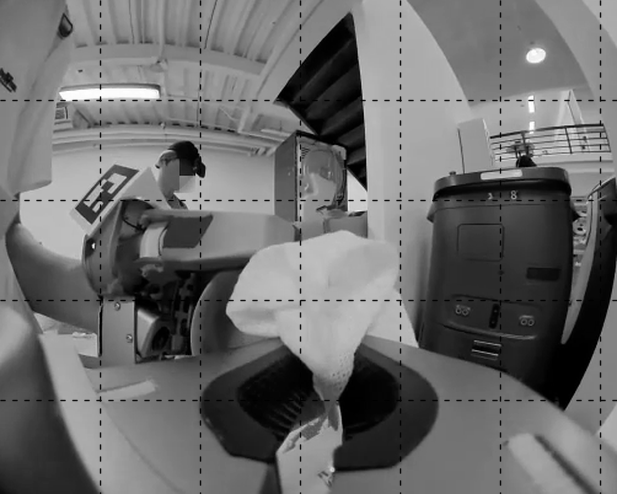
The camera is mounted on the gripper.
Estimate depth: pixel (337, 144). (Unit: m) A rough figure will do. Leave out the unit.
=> 1.6
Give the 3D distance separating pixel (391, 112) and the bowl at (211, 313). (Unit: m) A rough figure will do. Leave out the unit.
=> 1.0
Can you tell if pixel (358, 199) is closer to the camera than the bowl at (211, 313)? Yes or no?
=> no
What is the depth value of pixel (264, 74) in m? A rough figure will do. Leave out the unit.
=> 1.4
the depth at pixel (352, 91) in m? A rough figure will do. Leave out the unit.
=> 1.5
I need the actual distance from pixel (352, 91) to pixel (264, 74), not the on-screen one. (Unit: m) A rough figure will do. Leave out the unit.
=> 0.9
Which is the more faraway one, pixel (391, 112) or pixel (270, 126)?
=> pixel (270, 126)
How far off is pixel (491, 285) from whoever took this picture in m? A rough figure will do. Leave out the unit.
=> 0.4
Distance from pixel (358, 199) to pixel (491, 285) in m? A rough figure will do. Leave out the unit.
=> 2.4
